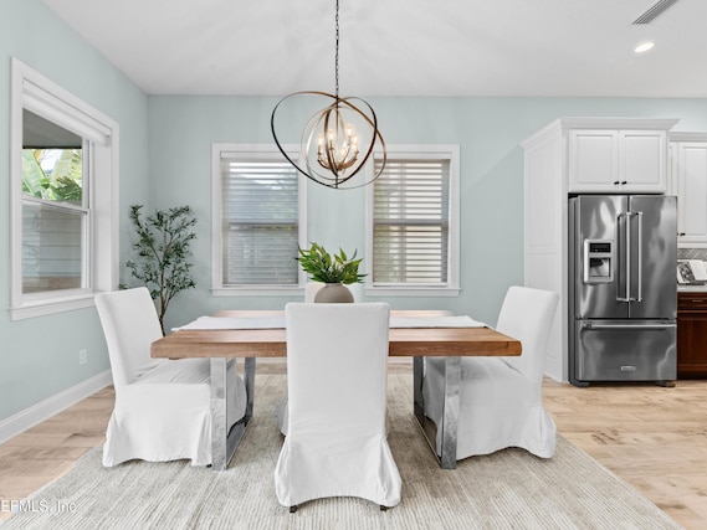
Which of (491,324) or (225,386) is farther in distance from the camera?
(491,324)

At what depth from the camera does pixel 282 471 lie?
204cm

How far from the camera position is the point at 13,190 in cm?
282

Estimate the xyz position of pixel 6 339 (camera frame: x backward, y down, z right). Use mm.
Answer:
(-2783, 451, -2099)

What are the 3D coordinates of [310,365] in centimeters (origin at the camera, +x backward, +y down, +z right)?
(-200, 43, -19)

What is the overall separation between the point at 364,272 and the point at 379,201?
78 cm

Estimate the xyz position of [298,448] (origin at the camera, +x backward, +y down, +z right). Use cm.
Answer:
(-206, 81, -24)

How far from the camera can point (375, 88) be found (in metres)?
4.79

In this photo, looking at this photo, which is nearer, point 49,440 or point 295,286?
point 49,440

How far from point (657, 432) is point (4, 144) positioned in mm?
4456

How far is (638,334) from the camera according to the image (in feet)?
13.7

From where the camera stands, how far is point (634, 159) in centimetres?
429

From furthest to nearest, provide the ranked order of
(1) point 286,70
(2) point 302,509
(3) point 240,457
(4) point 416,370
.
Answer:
(1) point 286,70
(4) point 416,370
(3) point 240,457
(2) point 302,509

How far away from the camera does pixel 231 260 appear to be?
5.04 metres

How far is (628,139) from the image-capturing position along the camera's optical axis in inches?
169

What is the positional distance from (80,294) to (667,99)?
19.9 ft

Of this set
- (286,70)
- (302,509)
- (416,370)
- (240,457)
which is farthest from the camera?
(286,70)

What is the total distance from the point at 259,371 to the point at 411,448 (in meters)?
2.27

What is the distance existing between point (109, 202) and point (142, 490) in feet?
9.04

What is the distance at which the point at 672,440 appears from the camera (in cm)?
298

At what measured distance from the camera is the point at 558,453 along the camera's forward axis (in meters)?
2.68

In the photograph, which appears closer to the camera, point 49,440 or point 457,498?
point 457,498

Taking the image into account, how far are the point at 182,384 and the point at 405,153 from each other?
3482 mm
